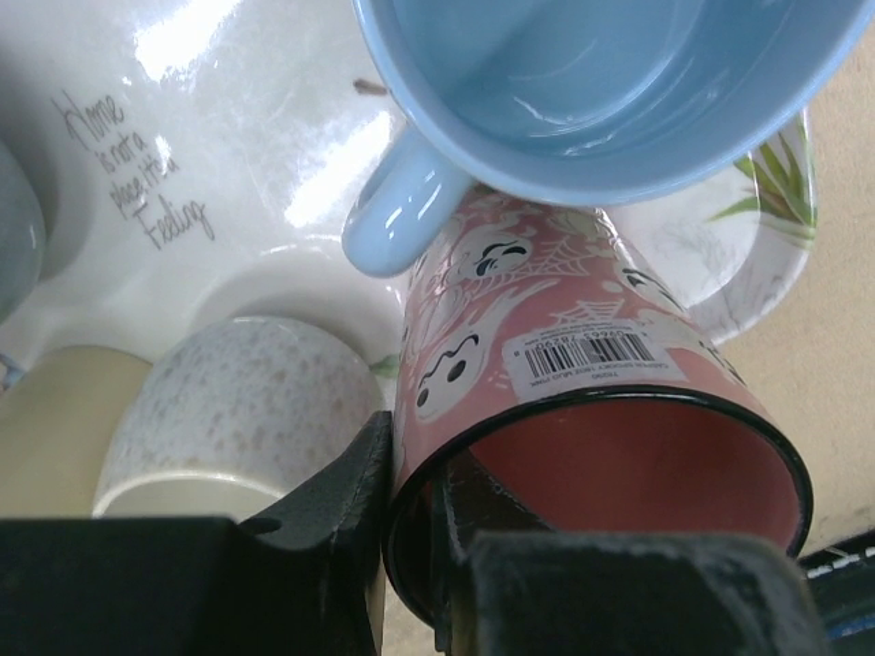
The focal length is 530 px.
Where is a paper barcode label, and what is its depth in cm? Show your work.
Pixel: (554, 361)
Edge pixels: (506, 368), (662, 347)
Size in pixels = sqrt((662 - 506)**2 + (368 - 347)**2) = 157 px
Physical size ~ 2.8 cm
Depth = focal length * physical size / size in pixels = 530 * 2.8 / 157 = 9.5 cm
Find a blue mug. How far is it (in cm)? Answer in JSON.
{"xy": [576, 103], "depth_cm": 16.8}
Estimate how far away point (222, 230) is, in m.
0.20
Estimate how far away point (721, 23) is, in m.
0.14
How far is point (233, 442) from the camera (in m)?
0.15
